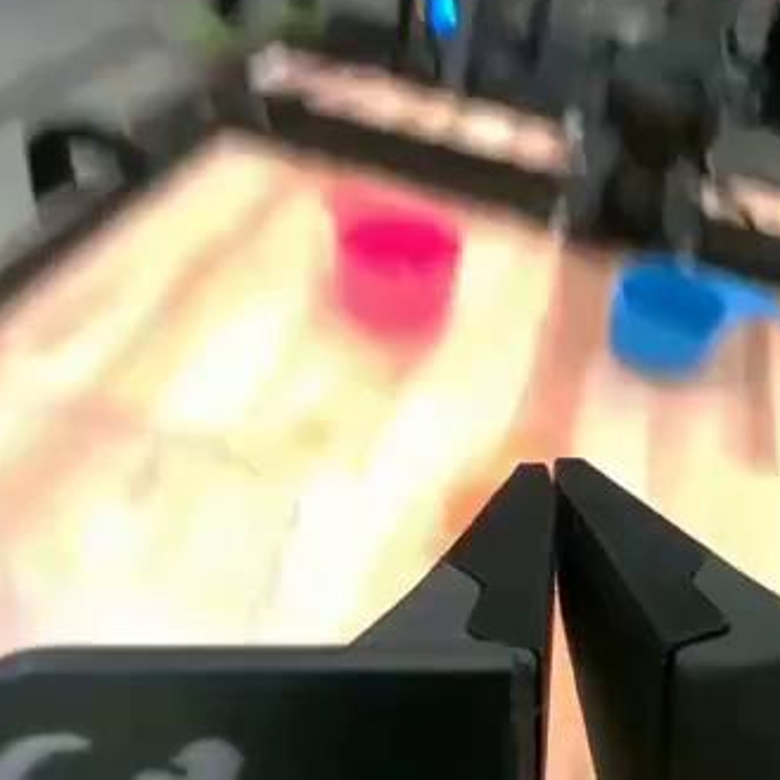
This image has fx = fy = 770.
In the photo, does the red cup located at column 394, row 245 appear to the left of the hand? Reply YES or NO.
YES
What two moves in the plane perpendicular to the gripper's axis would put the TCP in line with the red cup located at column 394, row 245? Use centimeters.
Move the gripper 7.1 centimeters left and 5.2 centimeters down.
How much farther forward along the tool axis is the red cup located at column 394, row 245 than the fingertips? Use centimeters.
Around 43.3 centimeters forward.
